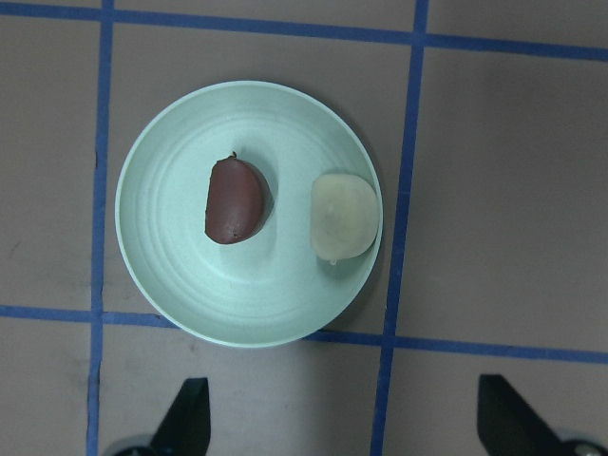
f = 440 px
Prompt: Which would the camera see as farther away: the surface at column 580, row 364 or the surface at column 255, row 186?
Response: Of the pair the surface at column 580, row 364 and the surface at column 255, row 186, the one farther out is the surface at column 580, row 364.

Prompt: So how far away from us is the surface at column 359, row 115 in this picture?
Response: Measured from the camera, the surface at column 359, row 115 is 342 mm away.

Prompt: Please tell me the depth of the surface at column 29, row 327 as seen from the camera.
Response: The camera depth at the surface at column 29, row 327 is 365 mm.

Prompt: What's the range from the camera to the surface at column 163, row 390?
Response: From the viewpoint of this photo, the surface at column 163, row 390 is 369 mm away.

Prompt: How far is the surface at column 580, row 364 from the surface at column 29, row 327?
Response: As the crow flies, the surface at column 580, row 364 to the surface at column 29, row 327 is 457 mm.

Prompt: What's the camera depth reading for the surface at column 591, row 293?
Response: The distance from the camera to the surface at column 591, row 293 is 354 mm.

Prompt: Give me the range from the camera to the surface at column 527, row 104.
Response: The z-distance from the camera to the surface at column 527, row 104 is 339 mm.

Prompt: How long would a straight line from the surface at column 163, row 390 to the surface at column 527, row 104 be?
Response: In the real scene, the surface at column 163, row 390 and the surface at column 527, row 104 are separated by 373 mm, point to point.

